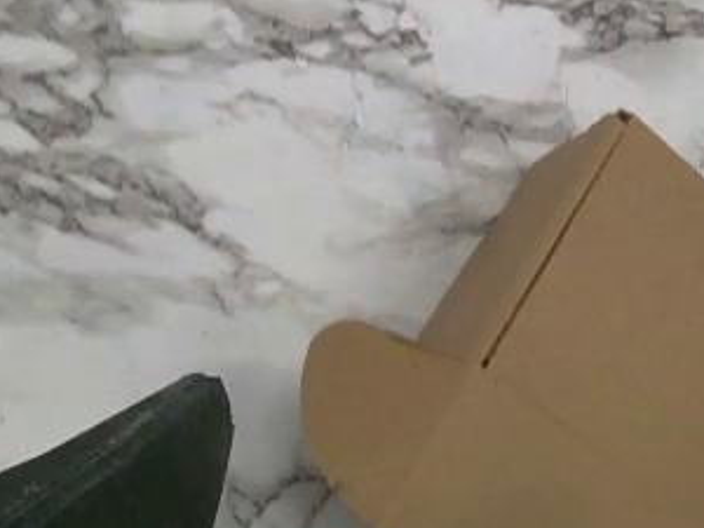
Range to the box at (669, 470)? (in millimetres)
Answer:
It's roughly 258 millimetres from the lens.
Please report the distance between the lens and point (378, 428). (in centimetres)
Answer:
Depth: 23.6 centimetres.
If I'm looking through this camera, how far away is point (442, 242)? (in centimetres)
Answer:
Its depth is about 31.0 centimetres.
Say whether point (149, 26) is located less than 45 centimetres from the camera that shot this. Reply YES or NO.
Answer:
YES
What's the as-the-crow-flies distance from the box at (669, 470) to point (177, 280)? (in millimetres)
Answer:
About 140 millimetres apart.
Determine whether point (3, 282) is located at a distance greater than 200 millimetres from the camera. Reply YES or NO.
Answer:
YES
